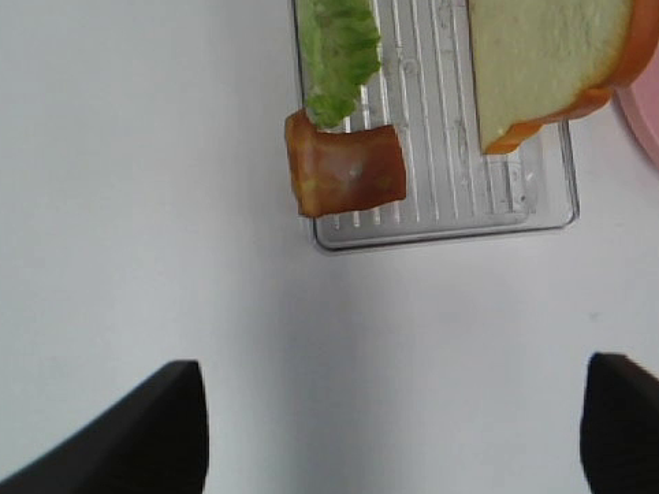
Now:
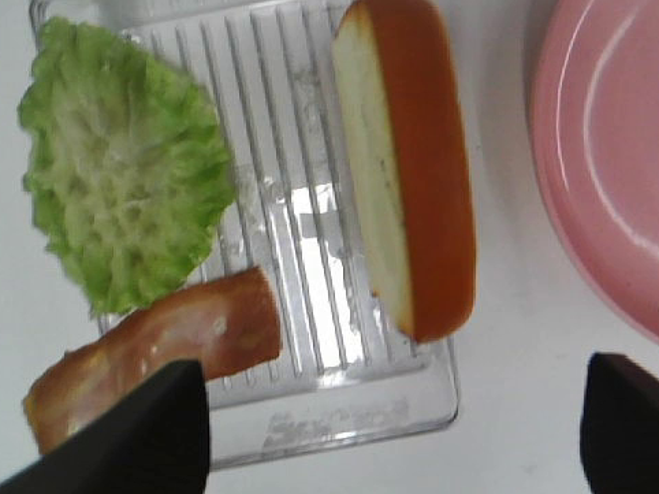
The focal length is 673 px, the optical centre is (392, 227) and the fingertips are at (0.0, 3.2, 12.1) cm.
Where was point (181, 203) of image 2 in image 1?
[340, 62]
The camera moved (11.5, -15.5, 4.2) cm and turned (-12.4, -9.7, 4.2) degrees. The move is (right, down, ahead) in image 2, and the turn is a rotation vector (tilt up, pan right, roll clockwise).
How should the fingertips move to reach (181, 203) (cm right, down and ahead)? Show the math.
Match in image 1: (340, 62)
Lens distortion: small
Corrected for the turn = (340, 62) rotated by (12.4, 9.7, -4.2) degrees = (436, -103)
Shift in y = -103 - 203 = -306 px
Pixels from centre = -103 - 227 = -330 px
Depth = (focal length * move down - pixels from centre * move ahead) / shift = (673 * (-15.5) - (-330) * 4.2) / (-306) = (-10431.5 - (-1386)) / (-306) = -9045.5 / (-306) = 29.6 cm
Right of the camera = (x - centre x) * depth / focal length = (181 - 392) * 29.6 / 673 = -9.3 cm
Down from the camera = (y - centre y) * depth / focal length = (203 - 227) * 29.6 / 673 = -1.1 cm
From the fingertips = (right, down, depth) - fingertips = (-9.3, -1.1, 29.6) - (0.0, 3.2, 12.1) = (-9.3, -4.3, 17.5) cm
If I closed now, would that point be between the fingertips? no
